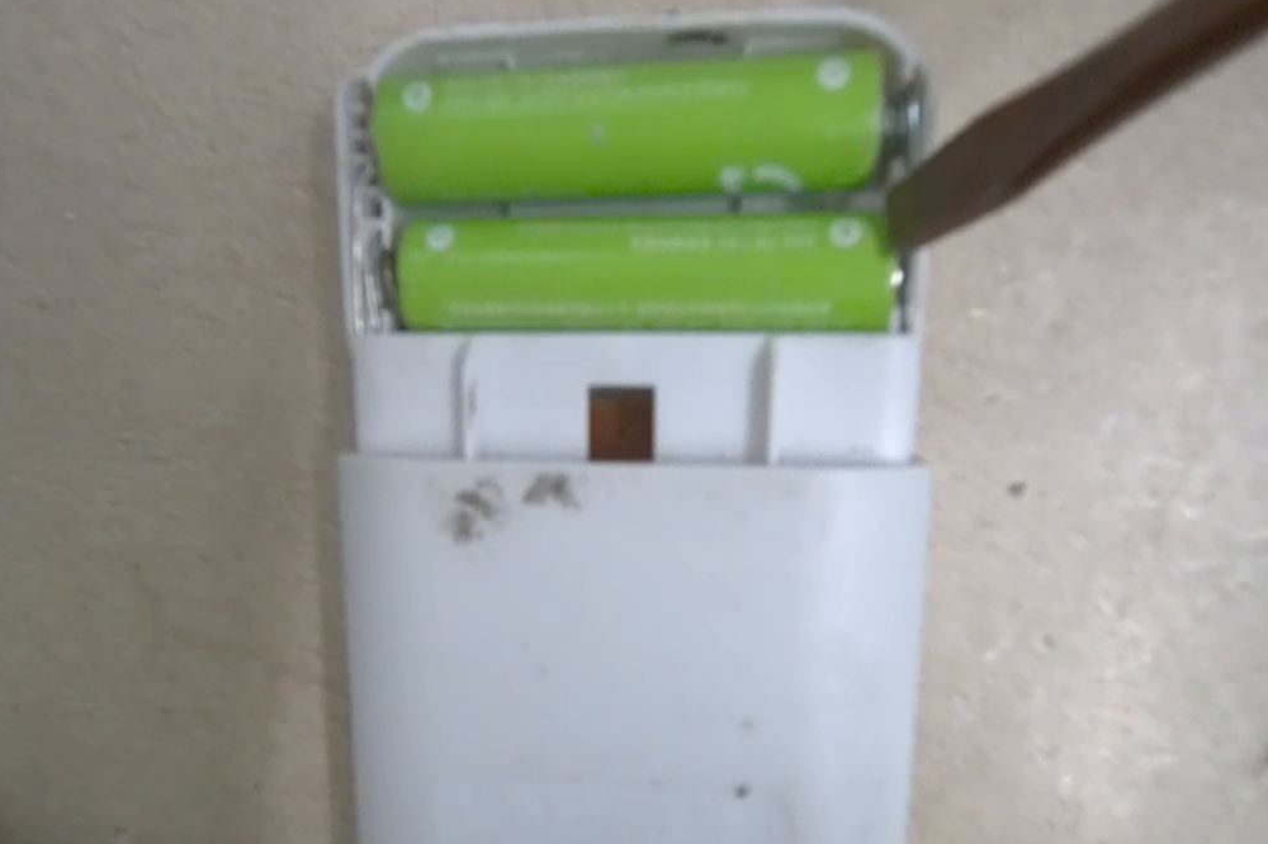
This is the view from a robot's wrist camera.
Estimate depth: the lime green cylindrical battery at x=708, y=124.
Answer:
6.9 centimeters
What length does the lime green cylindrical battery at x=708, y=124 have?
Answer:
4.2 centimeters
